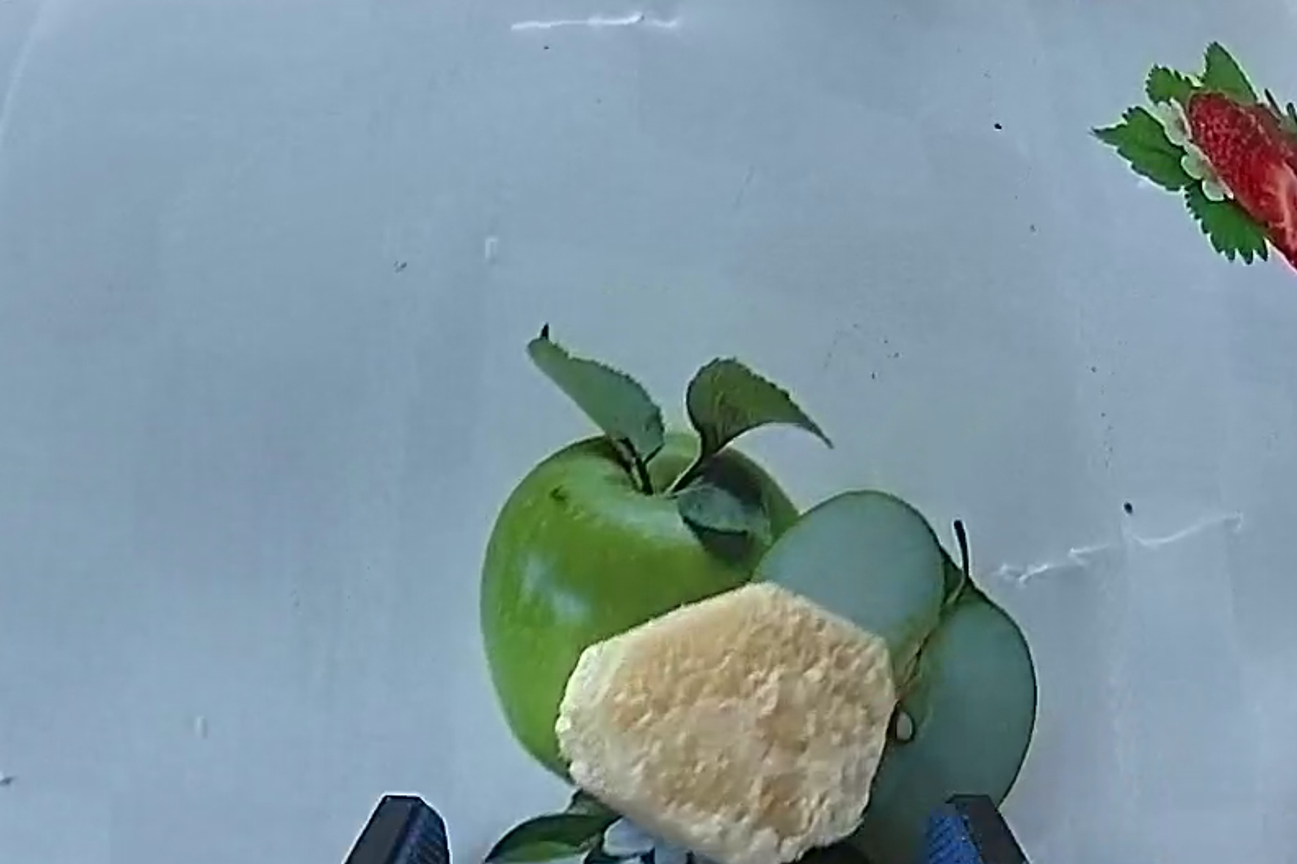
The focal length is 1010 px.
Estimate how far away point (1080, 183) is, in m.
0.193
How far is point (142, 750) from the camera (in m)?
0.118
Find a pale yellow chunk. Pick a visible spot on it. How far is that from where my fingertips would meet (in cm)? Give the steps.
Where the fingertips would meet: pixel (680, 820), depth ≈ 13.1 cm
Pale yellow chunk: pixel (729, 725), depth ≈ 10.9 cm
Forward = object depth - fingertip depth = 10.9 - 13.1 = -2.2 cm
Right of the fingertips ≈ 0.5 cm
Down from the fingertips ≈ -1.6 cm
Straight-line distance = √(forward² + right² + down²) = √((-2.2)² + 0.5² + (-1.6)²) = 2.8 cm
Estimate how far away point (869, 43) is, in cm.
18.2
